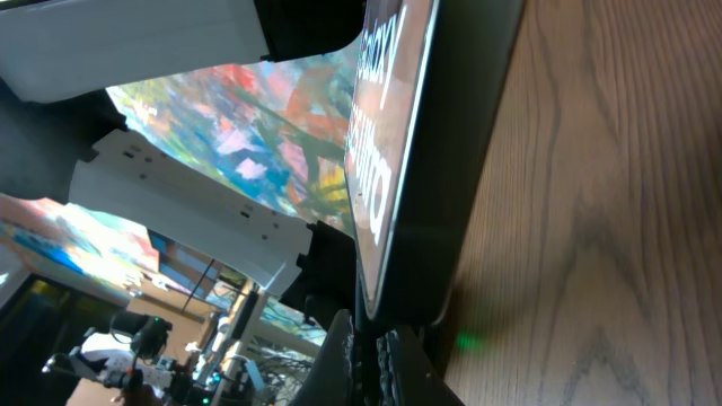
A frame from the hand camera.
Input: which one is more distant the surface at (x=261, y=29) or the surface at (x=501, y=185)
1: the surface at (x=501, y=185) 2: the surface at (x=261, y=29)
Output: 1: the surface at (x=501, y=185)
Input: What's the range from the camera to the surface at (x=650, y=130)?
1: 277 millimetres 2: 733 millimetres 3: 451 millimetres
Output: 1: 277 millimetres
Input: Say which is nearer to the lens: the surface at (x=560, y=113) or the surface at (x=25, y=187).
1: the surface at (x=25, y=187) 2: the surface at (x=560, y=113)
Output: 1: the surface at (x=25, y=187)
